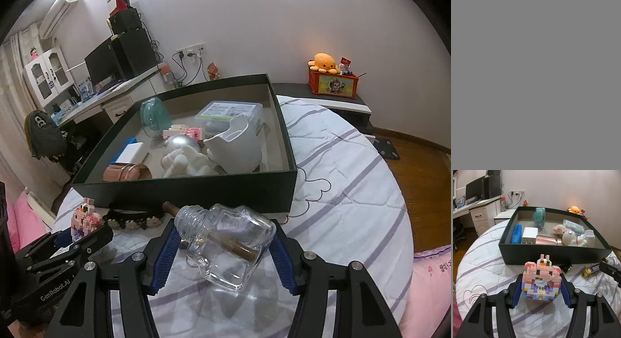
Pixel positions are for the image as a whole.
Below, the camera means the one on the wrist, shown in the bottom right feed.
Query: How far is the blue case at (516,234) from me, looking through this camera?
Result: 0.205 metres
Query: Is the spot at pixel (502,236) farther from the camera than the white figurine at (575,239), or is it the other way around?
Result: the white figurine at (575,239)
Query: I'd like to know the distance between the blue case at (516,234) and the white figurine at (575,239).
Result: 0.154 metres
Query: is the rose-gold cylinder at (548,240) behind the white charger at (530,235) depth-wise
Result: nope
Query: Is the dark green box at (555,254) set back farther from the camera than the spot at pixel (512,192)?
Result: nope
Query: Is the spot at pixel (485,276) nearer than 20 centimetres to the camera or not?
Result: yep
